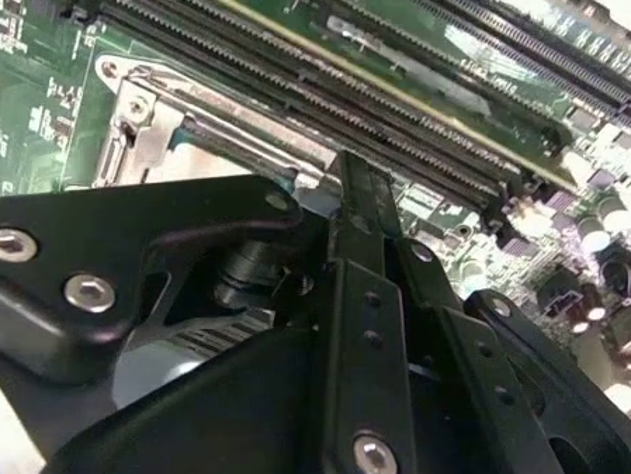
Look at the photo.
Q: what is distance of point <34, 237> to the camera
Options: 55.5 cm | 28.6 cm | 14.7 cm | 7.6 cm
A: 7.6 cm
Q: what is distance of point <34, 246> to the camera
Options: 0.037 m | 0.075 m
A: 0.075 m
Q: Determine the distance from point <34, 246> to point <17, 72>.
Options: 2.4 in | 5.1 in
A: 5.1 in
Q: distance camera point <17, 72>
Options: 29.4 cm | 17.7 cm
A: 17.7 cm
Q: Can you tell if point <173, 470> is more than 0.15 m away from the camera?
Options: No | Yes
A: No
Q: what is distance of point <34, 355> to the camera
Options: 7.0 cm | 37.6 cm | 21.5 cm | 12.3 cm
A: 7.0 cm
